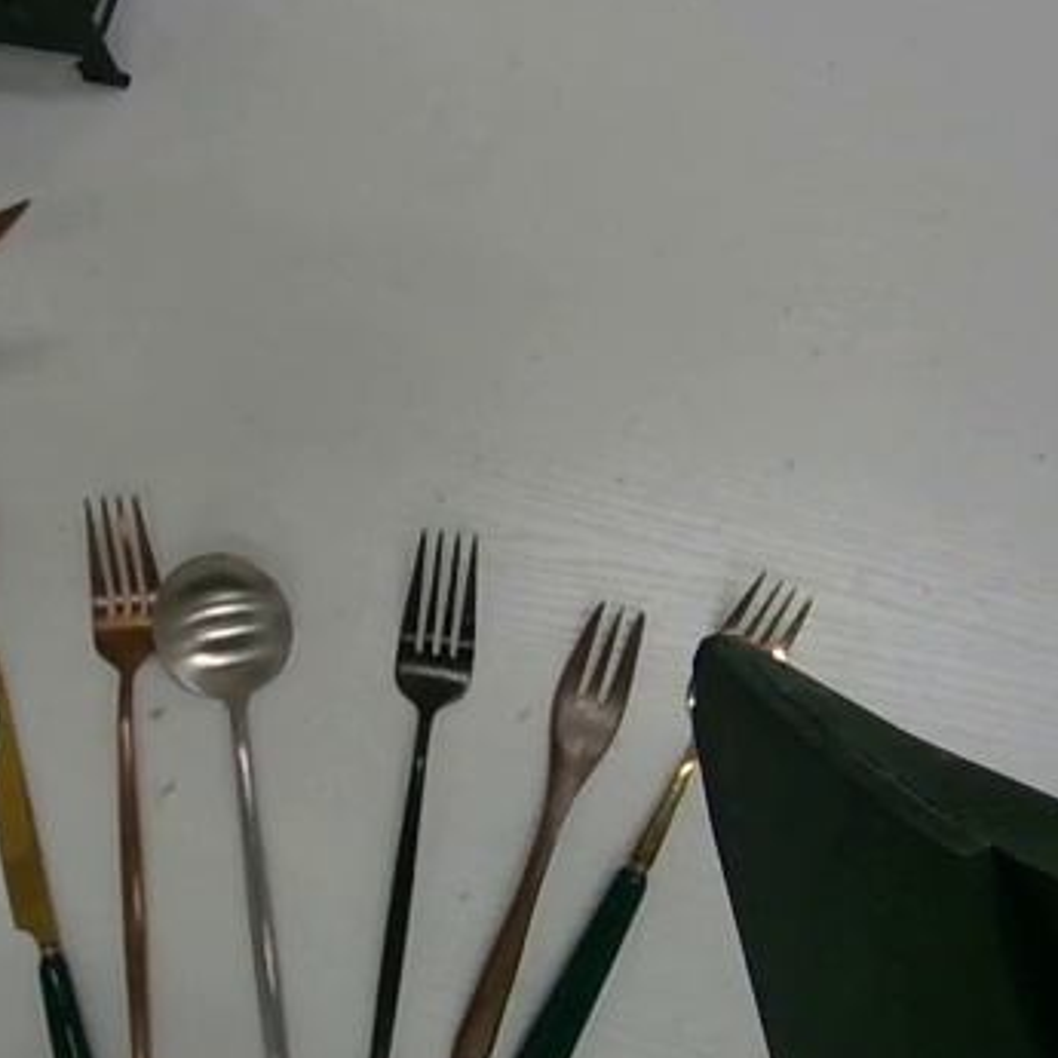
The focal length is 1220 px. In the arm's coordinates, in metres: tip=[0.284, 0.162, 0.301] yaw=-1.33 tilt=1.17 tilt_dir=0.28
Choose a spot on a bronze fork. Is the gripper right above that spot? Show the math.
Bronze fork: pixel (578, 716)
Where the gripper would land: (443, 800)
Offset right in the picture ≈ 0.047 m
Offset up in the picture ≈ 0.027 m
Picture right, in the arm's axes = (cos(yaw), sin(yaw)) = (cos(-1.33), sin(-1.33)) = (0.238, -0.971)
Picture up, in the arm's axes = (-sin(yaw), cos(yaw)) = (0.971, 0.238)
Move = offset right × picture right + offset up × picture up = 0.047 × (0.238, -0.971) + 0.027 × (0.971, 0.238) = (0.037, -0.039) m
Goal = tip + move = (0.284, 0.162) + (0.037, -0.039) = (0.321, 0.123) m
Length of the move = √(0.037² + (-0.039)²) = 0.054 m
Lined up (within 0.02 m)? 0.054 ≥ 0.02, so no
